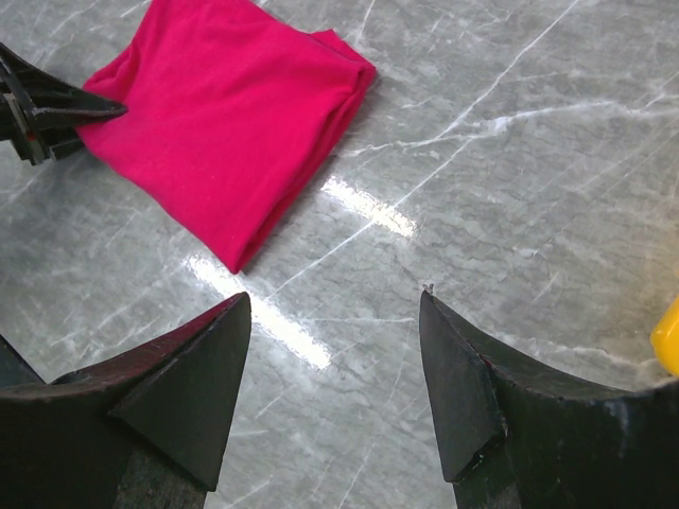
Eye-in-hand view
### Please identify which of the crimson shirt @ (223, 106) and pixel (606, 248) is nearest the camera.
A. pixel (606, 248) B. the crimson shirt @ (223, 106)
A

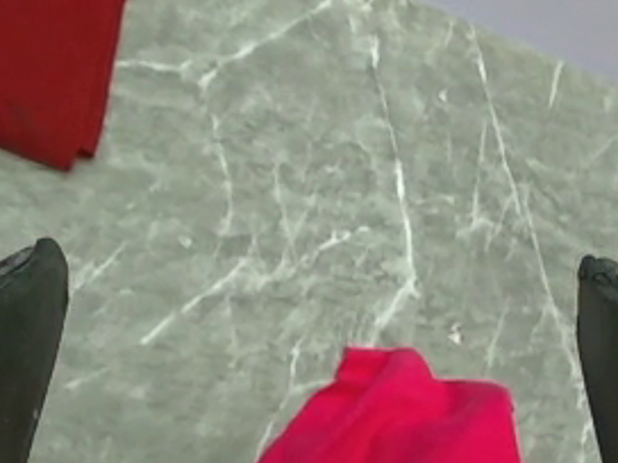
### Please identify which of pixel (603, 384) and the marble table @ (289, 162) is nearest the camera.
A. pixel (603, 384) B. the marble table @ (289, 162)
A

